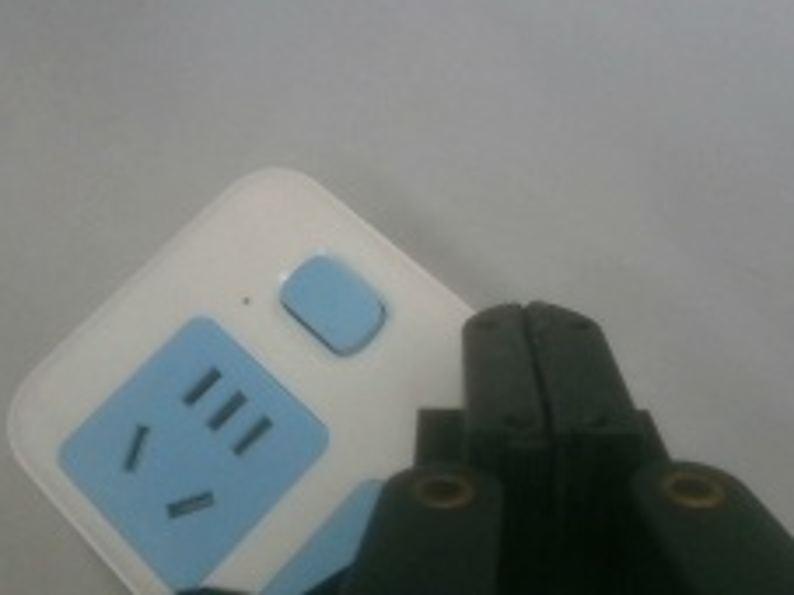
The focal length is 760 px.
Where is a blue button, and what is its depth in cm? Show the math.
Pixel: (330, 302)
Edges: (308, 329), (360, 277)
Apparent size = √((360 - 308)² + (329 - 277)²) = 74 px
Physical size ≈ 1.3 cm
Depth = focal length × physical size / apparent size = 760 × 1.3 / 74 = 13.4 cm
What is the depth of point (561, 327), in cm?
10.8
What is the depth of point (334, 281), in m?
0.132
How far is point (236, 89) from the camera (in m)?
0.182
